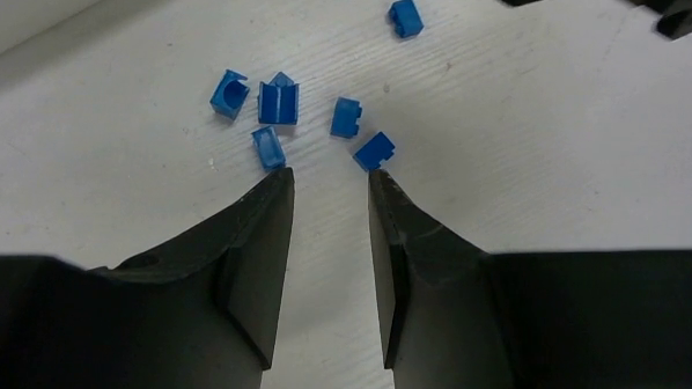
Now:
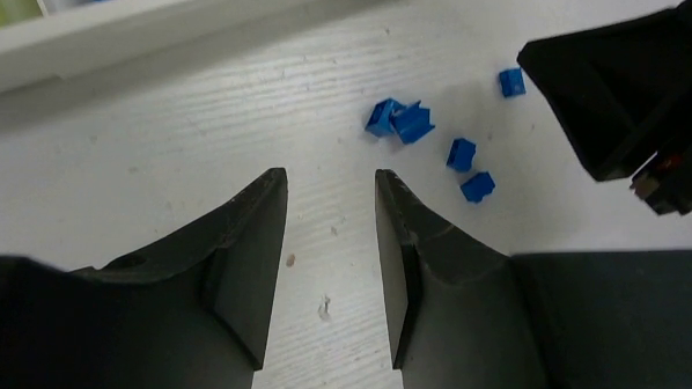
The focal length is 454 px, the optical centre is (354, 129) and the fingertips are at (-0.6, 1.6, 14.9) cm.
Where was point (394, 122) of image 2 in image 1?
[252, 97]
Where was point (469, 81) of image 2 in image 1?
[349, 30]
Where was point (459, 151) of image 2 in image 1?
[339, 113]
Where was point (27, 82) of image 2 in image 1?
out of view
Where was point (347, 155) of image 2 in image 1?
[197, 146]
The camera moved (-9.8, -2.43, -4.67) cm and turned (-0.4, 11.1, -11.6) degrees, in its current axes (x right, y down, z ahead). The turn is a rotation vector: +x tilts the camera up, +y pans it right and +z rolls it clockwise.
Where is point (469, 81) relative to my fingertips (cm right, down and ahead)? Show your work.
Same point in image 1: (349, 30)
Lens distortion: small
Corrected for the turn = (349, 30) rotated by (0.4, -11.1, 11.6) degrees = (281, 17)
Shift in x = 281 - 469 = -188 px
Pixels from centre = 281 - 354 = -73 px
Depth = (focal length * move right - pixels from centre * move ahead) / shift = (454 * (-9.8) - (-73) * (-4.67)) / (-188) = (-4449.2 - 340.91) / (-188) = -4790.11 / (-188) = 25.5 cm
Right of the camera = (x - centre x) * depth / focal length = (469 - 354) * 25.5 / 454 = 6.5 cm
Down from the camera = (y - centre y) * depth / focal length = (81 - 129) * 25.5 / 454 = -2.7 cm
Offset = (right, down, depth) - fingertips = (6.5, -2.7, 25.5) - (-0.6, 1.6, 14.9) = (7.1, -4.3, 10.6) cm
Between the fingers? no
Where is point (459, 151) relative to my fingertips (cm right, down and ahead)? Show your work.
Same point in image 1: (339, 113)
Lens distortion: small
Corrected for the turn = (339, 113) rotated by (0.4, -11.1, 11.6) degrees = (254, 98)
Shift in x = 254 - 459 = -205 px
Pixels from centre = 254 - 354 = -100 px
Depth = (focal length * move right - pixels from centre * move ahead) / shift = (454 * (-9.8) - (-100) * (-4.67)) / (-205) = (-4449.2 - 467) / (-205) = -4916.2 / (-205) = 24.0 cm
Right of the camera = (x - centre x) * depth / focal length = (459 - 354) * 24.0 / 454 = 5.6 cm
Down from the camera = (y - centre y) * depth / focal length = (151 - 129) * 24.0 / 454 = 1.2 cm
Offset = (right, down, depth) - fingertips = (5.6, 1.2, 24.0) - (-0.6, 1.6, 14.9) = (6.2, -0.4, 9.1) cm
Between the fingers? no
